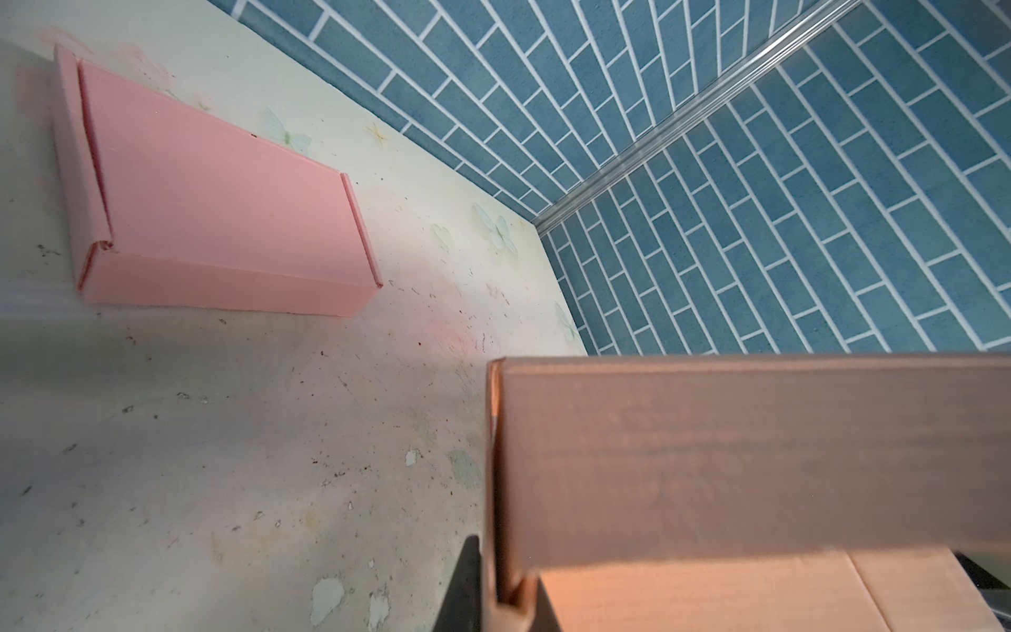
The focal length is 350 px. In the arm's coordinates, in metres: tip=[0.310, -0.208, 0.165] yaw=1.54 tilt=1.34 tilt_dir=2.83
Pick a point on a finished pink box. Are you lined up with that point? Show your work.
Finished pink box: pixel (208, 218)
Spot straight below the gripper: (233, 615)
Gap right in the picture ≈ -0.100 m
Gap up in the picture ≈ 0.152 m
Picture right, in the arm's axes = (cos(yaw), sin(yaw)) = (cos(1.54), sin(1.54)) = (0.031, 1.000)
Picture up, in the arm's axes = (-sin(yaw), cos(yaw)) = (-1.000, 0.031)
Move = gap right · picture right + gap up · picture up = -0.100 · (0.031, 1.000) + 0.152 · (-1.000, 0.031) = (-0.155, -0.095) m
Goal = tip + move = (0.310, -0.208) + (-0.155, -0.095) = (0.155, -0.303) m
Distance to move = √((-0.155)² + (-0.095)²) = 0.182 m
Lined up (within 0.02 m)? 0.182 ≥ 0.02, so no
